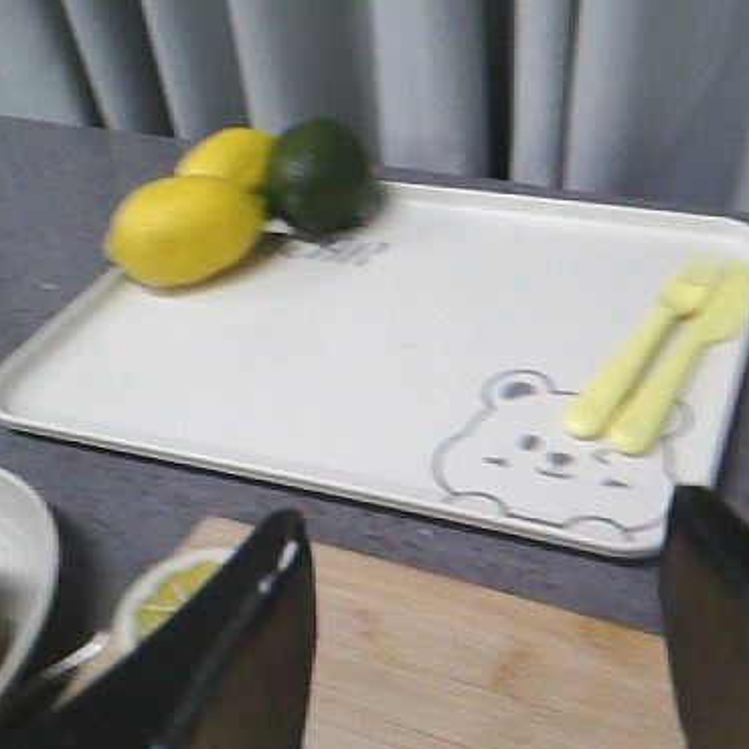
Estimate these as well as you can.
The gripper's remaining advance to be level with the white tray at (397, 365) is 15.2 in.
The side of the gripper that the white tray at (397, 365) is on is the left.
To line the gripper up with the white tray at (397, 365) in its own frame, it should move 1.9 in left and 5.8 in down.
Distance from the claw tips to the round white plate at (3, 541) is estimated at 14.9 in.
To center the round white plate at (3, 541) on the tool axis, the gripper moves 8.1 in left and 6.9 in down.
